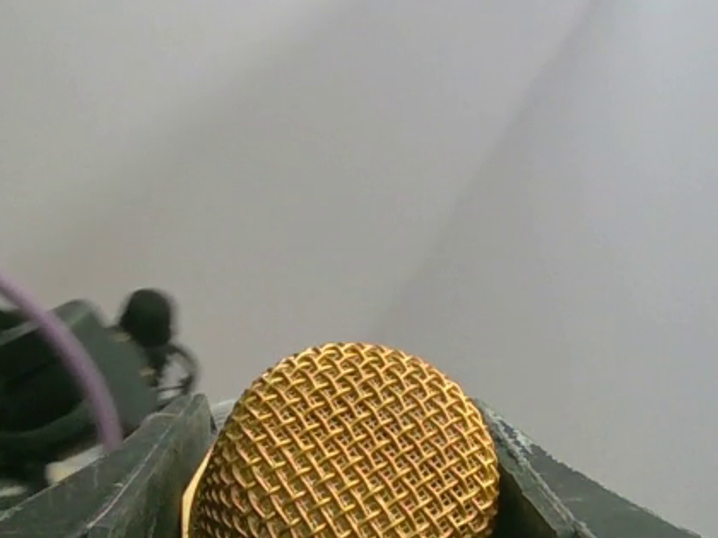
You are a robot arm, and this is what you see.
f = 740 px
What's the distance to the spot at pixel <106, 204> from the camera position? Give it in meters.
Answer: 0.819
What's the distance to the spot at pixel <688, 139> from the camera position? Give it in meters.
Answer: 0.837
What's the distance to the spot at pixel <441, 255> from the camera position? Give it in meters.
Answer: 0.973
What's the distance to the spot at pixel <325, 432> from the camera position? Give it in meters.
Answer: 0.113
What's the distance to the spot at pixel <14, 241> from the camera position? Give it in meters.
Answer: 0.796
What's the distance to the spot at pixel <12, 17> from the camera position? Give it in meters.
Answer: 0.681
